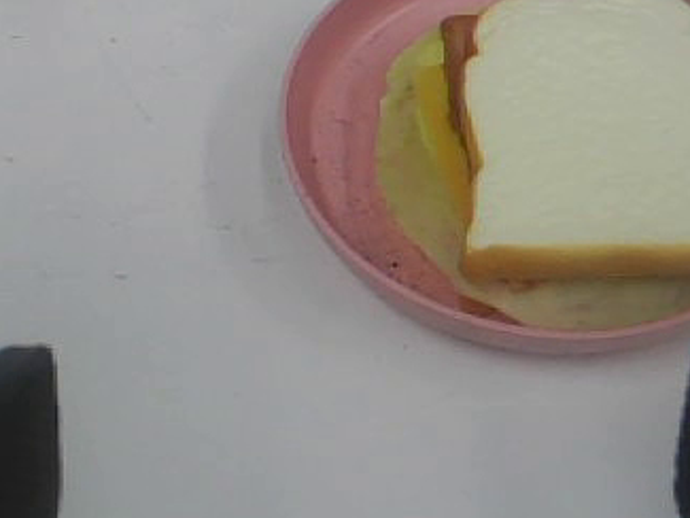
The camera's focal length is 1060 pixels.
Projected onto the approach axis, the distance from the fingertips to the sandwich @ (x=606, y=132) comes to 26.0 centimetres.
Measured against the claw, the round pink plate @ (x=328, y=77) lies left.
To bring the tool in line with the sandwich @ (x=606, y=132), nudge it right.
